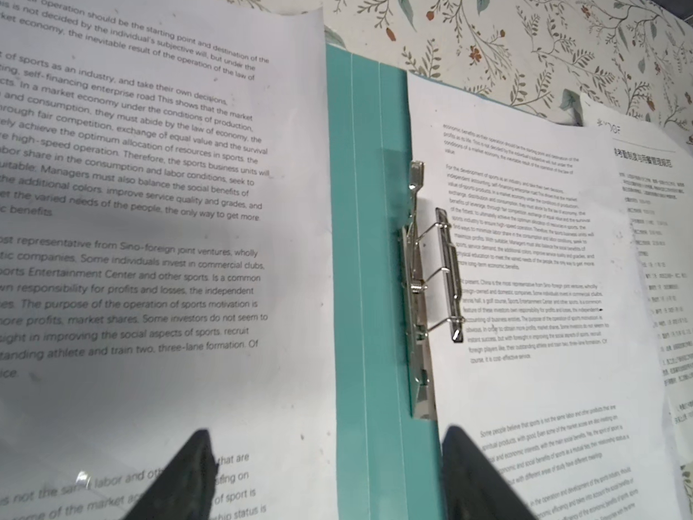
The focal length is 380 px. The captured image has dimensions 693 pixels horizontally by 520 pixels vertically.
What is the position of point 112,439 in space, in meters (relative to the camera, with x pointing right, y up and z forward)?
(-0.086, -0.062, 0.139)

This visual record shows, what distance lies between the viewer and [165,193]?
16.2 cm

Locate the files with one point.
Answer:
(80, 160)

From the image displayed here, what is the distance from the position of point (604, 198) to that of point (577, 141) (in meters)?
0.050

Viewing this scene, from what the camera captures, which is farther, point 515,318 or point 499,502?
point 515,318

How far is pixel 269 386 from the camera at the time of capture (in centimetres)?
17.0

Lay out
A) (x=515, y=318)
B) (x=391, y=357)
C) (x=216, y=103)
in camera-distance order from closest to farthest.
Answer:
(x=216, y=103) < (x=391, y=357) < (x=515, y=318)

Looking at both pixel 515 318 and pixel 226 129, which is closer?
pixel 226 129

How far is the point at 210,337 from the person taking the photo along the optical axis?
162 mm

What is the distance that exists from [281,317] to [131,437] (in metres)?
0.072

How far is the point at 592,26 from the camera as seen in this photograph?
1.354ft

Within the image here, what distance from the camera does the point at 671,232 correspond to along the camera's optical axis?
0.399 meters

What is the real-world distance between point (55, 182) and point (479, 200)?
238 mm

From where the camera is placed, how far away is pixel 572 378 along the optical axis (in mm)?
272

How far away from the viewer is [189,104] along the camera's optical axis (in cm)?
17.4

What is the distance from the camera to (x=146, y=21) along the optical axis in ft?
0.560

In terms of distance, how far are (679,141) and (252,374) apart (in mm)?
557

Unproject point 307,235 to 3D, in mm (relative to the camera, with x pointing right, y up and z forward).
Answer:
(-20, 12, 190)
